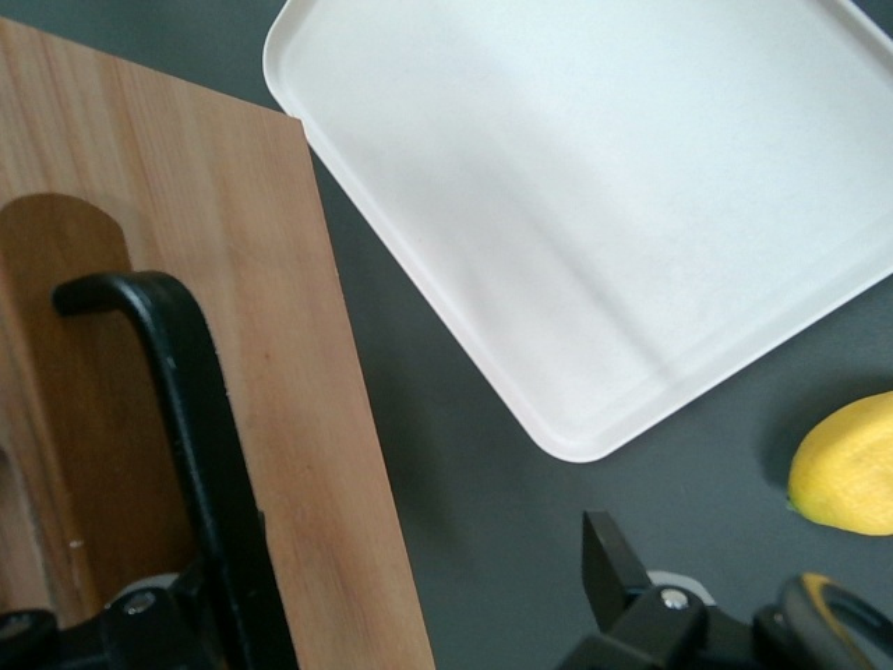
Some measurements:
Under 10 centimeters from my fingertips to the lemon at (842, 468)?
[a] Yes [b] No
[b]
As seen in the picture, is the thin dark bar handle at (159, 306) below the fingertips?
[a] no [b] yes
[a]
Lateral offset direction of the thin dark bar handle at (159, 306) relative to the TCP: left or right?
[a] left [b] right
[a]
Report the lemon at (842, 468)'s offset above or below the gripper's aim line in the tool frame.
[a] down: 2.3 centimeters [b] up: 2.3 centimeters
[a]
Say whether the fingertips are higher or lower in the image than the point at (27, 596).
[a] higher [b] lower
[a]
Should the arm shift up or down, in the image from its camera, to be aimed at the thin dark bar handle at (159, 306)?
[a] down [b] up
[b]
